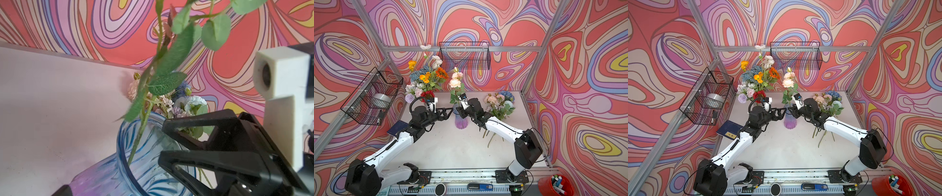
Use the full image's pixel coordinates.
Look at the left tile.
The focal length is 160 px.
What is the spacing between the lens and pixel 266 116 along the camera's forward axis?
161mm

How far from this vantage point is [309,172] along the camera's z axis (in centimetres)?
14.7

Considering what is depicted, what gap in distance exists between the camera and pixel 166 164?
147mm

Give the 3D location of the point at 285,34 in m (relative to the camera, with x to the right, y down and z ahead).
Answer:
(0.467, -0.216, 0.615)

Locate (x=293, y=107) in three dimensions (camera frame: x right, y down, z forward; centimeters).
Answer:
(10.0, 0.7, 12.2)

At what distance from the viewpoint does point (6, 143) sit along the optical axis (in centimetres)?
26.4

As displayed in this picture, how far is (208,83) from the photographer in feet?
2.66

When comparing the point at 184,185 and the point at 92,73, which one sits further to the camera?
the point at 92,73

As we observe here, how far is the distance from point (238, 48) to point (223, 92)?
187mm

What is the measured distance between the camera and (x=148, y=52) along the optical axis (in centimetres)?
70.7

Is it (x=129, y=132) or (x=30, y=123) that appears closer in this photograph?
(x=129, y=132)

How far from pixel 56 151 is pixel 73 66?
253 millimetres

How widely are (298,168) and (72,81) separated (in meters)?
0.47

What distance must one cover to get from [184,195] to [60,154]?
0.27 metres

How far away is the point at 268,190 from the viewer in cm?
12.3

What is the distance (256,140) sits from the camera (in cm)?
15.0

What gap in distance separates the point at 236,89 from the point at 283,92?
2.146 feet

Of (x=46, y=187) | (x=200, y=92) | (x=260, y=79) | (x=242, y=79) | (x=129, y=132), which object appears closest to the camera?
(x=260, y=79)

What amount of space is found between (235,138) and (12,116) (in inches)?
14.84

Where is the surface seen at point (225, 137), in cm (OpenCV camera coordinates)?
(7.8, 4.2, 18.5)

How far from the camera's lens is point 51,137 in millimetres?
315

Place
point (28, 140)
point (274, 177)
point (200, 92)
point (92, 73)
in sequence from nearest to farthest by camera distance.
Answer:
point (274, 177), point (28, 140), point (92, 73), point (200, 92)

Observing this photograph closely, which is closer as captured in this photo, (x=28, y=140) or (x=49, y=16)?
(x=28, y=140)
